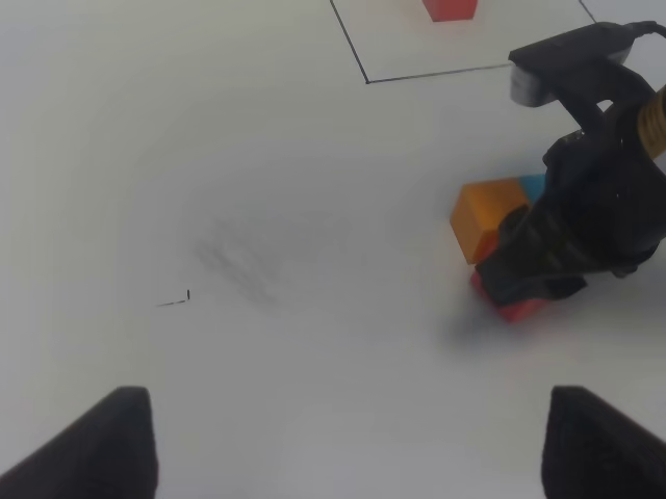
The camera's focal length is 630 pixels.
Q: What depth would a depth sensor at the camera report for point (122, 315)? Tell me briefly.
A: 376 mm, roughly.
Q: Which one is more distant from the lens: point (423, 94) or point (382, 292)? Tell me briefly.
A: Point (423, 94) is the farther one.
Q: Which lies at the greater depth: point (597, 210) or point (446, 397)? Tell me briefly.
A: Point (446, 397) is more distant.
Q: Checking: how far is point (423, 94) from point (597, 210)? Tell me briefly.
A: About 233 mm, straight-line.
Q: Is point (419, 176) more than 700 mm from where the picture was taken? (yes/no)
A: no
